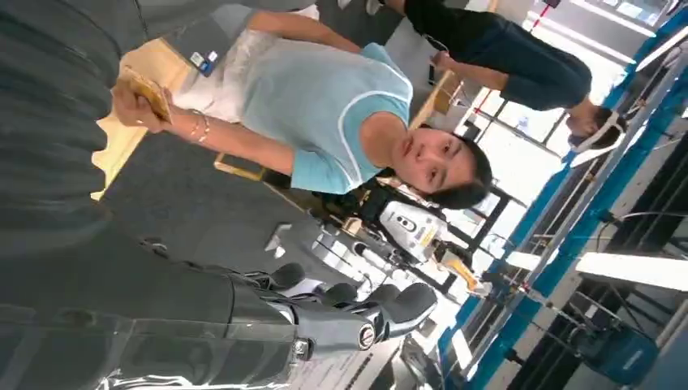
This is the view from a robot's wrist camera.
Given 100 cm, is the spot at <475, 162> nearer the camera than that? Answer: Yes
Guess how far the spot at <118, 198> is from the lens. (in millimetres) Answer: Around 1631 mm.
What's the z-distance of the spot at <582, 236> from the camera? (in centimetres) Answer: Roughly 371.7 cm from the viewpoint.
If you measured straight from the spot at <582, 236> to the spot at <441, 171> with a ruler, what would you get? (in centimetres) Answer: Somewhere around 379.4 cm.
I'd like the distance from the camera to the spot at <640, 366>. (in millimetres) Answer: About 1502 mm from the camera.
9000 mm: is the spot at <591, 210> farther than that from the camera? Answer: No
